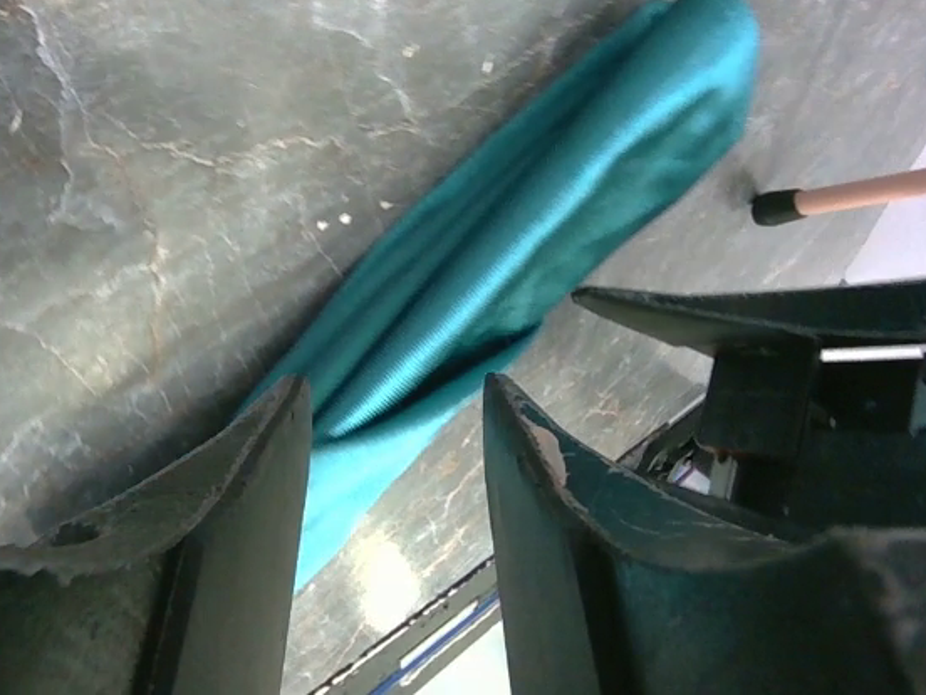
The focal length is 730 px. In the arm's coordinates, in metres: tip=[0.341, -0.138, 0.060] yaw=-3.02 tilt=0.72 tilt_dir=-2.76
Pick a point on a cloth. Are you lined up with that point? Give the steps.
Cloth: pixel (442, 301)
Spot straight below the gripper: (261, 268)
Offset right in the picture ≈ 0.040 m
Offset up in the picture ≈ -0.018 m
Picture right, in the arm's axes = (cos(yaw), sin(yaw)) = (cos(-3.02), sin(-3.02)) = (-0.993, -0.121)
Picture up, in the arm's axes = (-sin(yaw), cos(yaw)) = (0.121, -0.993)
Move = offset right * picture right + offset up * picture up = 0.040 * (-0.993, -0.121) + (-0.018) * (0.121, -0.993) = (-0.042, 0.013) m
Target = tip + move = (0.341, -0.138) + (-0.042, 0.013) = (0.299, -0.125) m
Distance to move = sqrt((-0.042)^2 + 0.013^2) = 0.044 m
Lined up (within 0.02 m)? 0.044 >= 0.02, so no
